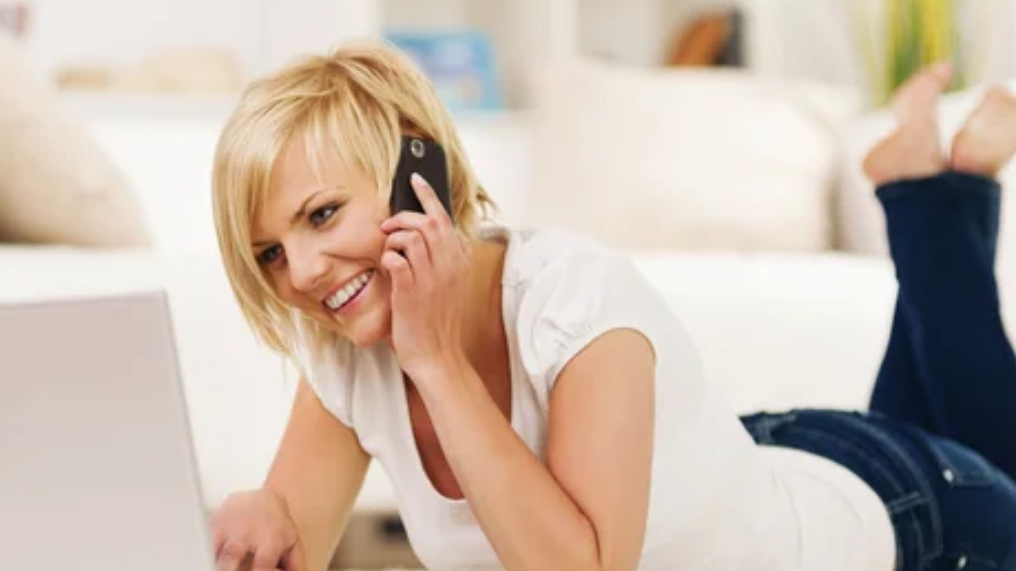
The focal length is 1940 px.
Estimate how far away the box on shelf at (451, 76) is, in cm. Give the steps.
Endpoints: (388, 41), (491, 41)
Actual size ≈ 24.3 cm
Size in pixels = 491 - 388 = 103 px
Distance from the camera = focal length * actual size / size in pixels = 1940 * 24.3 / 103 = 457.7 cm
